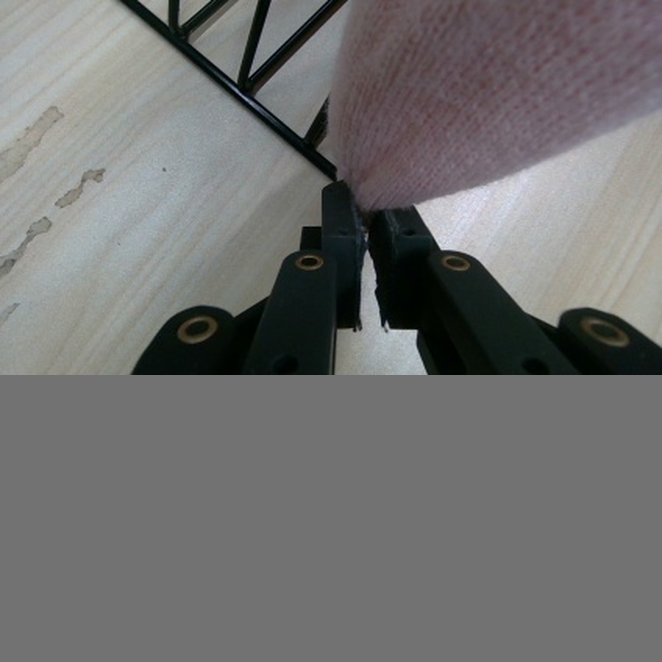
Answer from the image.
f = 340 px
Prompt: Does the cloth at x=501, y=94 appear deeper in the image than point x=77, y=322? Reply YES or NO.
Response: NO

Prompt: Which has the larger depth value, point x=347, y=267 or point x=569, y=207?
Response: point x=569, y=207

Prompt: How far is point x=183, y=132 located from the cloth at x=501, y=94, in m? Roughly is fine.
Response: 0.11

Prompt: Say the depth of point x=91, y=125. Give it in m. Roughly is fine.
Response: 0.12

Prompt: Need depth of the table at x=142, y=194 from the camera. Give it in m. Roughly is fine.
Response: 0.12

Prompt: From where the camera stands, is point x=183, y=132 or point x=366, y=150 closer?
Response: point x=366, y=150

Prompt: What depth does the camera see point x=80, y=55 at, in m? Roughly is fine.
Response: 0.12

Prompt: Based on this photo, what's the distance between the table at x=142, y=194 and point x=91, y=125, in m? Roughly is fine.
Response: 0.03

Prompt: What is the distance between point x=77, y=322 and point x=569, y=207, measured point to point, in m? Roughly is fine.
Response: 0.19

